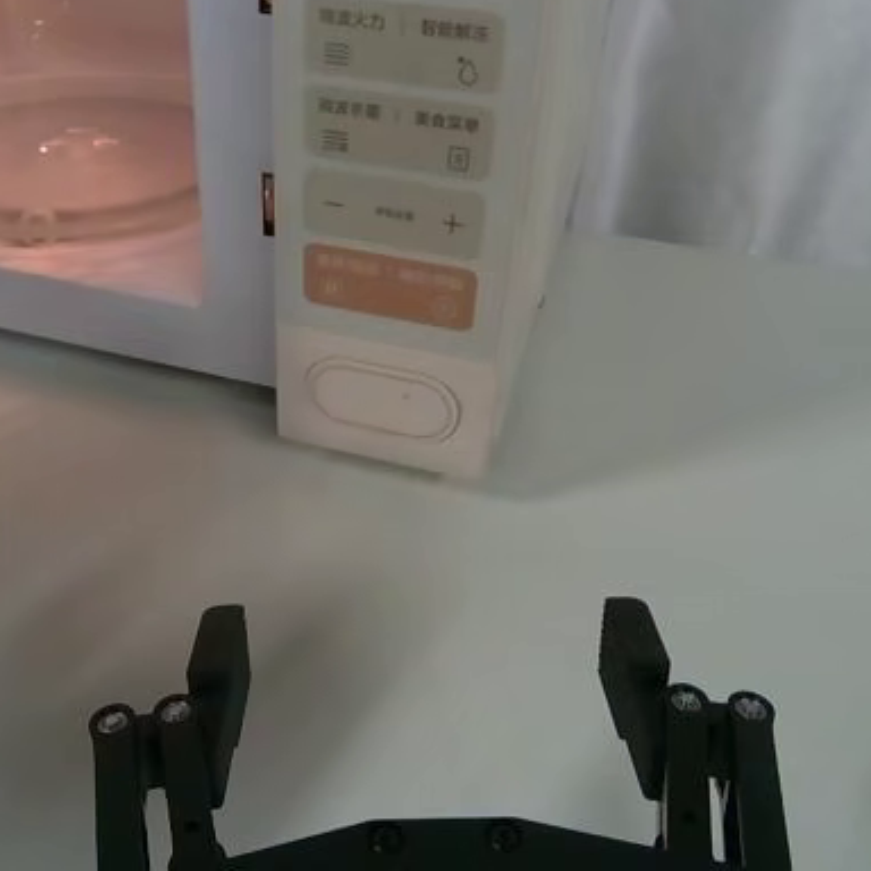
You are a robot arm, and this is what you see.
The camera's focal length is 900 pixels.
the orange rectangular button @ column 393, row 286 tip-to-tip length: 2.3 inches
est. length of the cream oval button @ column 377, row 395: 2.2 inches
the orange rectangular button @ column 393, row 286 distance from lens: 11.6 inches
